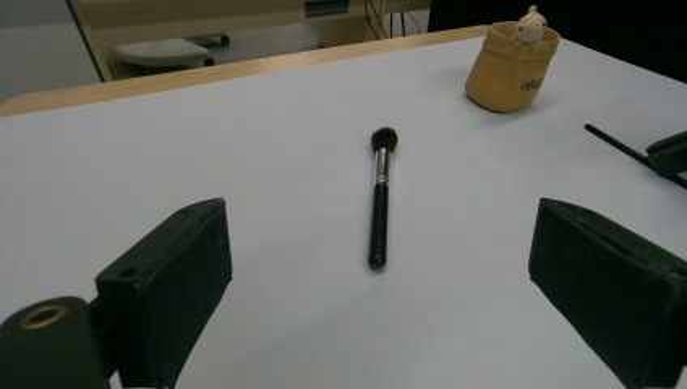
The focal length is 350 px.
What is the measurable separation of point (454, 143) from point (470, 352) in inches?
8.19

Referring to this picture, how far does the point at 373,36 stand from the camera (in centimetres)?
166.2

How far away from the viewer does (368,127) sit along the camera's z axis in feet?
1.162

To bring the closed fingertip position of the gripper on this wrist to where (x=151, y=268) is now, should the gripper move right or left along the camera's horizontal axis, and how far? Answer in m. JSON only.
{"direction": "left", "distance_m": 0.046}

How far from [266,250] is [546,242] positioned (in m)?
0.178

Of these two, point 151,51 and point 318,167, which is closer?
point 318,167

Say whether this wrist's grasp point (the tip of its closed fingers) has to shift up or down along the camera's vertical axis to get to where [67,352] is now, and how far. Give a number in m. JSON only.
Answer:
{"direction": "down", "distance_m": 0.017}

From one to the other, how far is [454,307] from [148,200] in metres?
0.226

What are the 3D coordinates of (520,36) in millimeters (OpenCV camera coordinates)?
(172, -151, 336)

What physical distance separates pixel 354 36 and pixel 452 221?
174.6cm

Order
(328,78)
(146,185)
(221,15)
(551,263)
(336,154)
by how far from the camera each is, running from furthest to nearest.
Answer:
(221,15) > (328,78) > (336,154) > (146,185) > (551,263)

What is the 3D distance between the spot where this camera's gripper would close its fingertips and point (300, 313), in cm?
11.2

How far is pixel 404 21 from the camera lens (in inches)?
70.42

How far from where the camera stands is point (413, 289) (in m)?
0.216

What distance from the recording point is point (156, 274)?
2.50 inches

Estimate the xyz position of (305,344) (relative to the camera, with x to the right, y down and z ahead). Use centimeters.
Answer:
(-2.0, 8.0, 18.6)

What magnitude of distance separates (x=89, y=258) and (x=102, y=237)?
1.8 cm

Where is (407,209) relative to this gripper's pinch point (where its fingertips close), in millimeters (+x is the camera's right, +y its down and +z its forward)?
(39, 6, 156)

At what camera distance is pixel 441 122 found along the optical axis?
370 millimetres

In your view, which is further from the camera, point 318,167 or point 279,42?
point 279,42

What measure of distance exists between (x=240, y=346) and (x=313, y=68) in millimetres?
362

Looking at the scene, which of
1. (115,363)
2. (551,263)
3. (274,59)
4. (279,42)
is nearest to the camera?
(115,363)

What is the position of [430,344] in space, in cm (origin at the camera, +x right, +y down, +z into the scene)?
(4.8, 8.2, 19.0)

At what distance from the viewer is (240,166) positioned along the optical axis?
0.967ft

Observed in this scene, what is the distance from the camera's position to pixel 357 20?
1.737 m

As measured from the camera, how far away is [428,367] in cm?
18.1

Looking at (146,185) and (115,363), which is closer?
(115,363)
